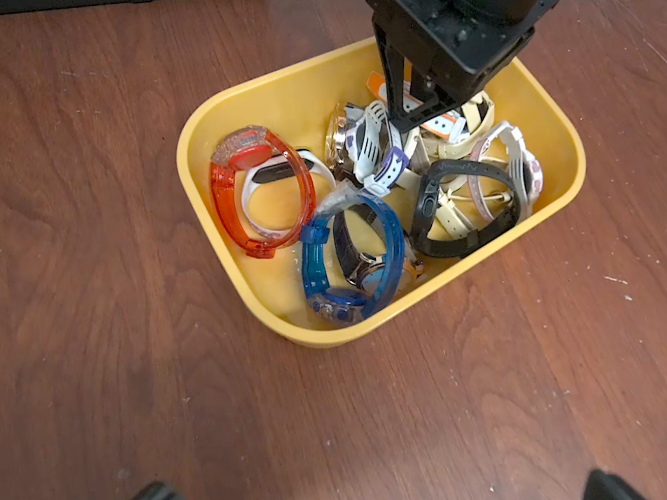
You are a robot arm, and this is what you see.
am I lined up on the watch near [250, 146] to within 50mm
No
